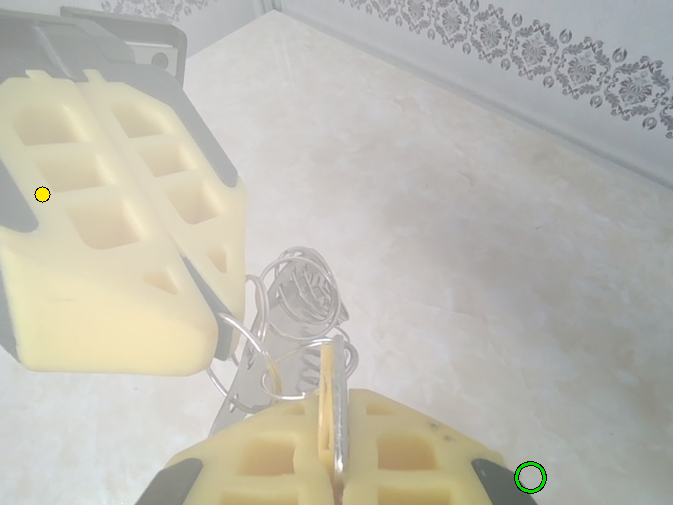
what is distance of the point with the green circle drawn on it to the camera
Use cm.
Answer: 31.5
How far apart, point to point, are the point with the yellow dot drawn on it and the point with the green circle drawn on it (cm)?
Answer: 36.3
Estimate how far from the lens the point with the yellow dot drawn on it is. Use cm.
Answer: 7.1
